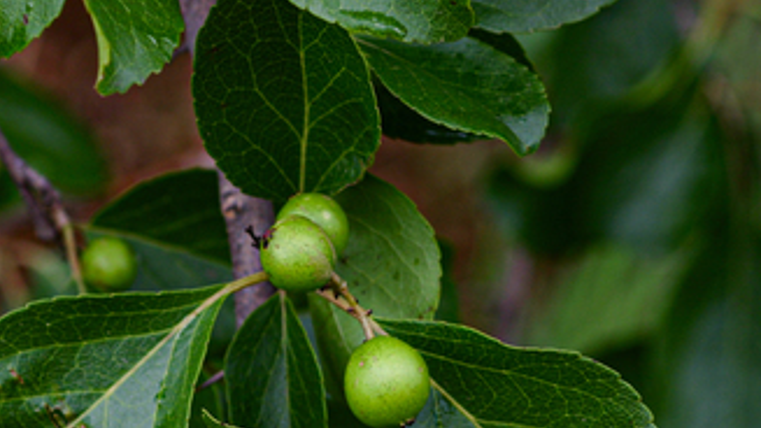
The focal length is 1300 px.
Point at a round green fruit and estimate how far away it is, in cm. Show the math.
Pixel: (387, 382)
Edges: (385, 336), (387, 426)
Apparent size = √((387 - 385)² + (426 - 336)²) = 90 px
Real size ≈ 1.6 cm
Distance from the camera = focal length × real size / apparent size = 1300 × 1.6 / 90 = 23.1 cm
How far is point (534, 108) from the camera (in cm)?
24.7
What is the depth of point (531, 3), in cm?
25.6
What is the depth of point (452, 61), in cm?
25.1
